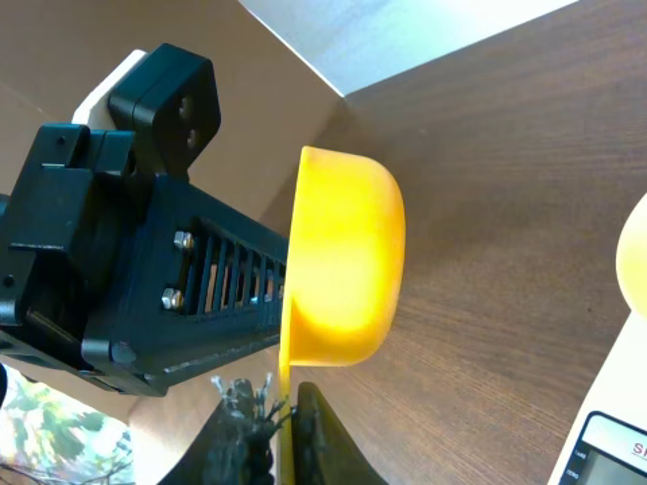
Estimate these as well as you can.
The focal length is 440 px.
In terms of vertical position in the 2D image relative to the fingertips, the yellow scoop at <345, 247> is further up.
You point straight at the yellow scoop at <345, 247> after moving 0.6 in right and 1.0 in up.
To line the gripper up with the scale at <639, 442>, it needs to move 6.6 in right.
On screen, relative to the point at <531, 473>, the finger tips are higher.
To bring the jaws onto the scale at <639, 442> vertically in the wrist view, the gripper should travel 3.9 in down.
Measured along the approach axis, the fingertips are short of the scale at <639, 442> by 3.0 in.
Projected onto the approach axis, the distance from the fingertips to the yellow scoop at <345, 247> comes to 0.9 in.
